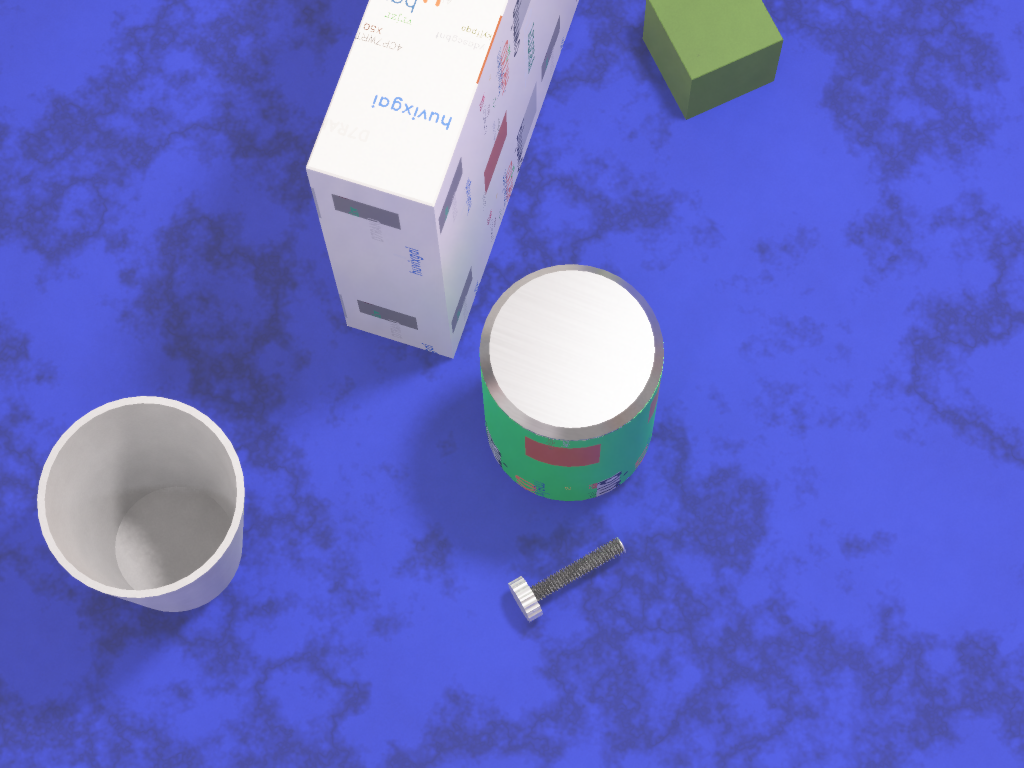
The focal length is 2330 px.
> how wide is the can, more than 3 cm? (yes/no)
yes
